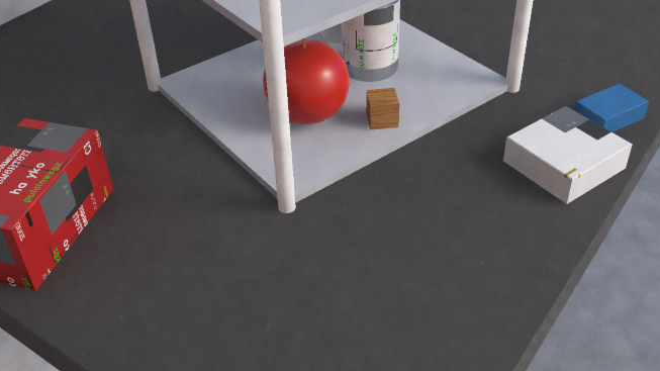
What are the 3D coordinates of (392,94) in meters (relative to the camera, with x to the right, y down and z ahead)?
(0.059, -0.085, 0.716)

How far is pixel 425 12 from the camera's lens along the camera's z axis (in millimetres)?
906

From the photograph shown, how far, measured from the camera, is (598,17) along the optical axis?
0.885 metres

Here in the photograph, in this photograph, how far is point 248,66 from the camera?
81.1cm

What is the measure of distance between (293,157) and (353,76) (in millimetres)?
139

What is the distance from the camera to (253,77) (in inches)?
31.27

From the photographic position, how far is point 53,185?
1.923ft

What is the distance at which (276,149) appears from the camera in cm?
60.4

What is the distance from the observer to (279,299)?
577mm

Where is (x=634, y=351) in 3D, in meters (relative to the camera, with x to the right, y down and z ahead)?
(0.581, 0.316, 1.479)

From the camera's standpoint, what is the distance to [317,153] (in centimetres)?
69.6

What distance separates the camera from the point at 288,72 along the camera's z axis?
680 mm

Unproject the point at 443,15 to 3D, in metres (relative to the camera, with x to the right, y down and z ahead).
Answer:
(0.134, -0.201, 0.899)

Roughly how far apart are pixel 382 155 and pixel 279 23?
0.674 feet

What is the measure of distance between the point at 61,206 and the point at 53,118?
0.630ft
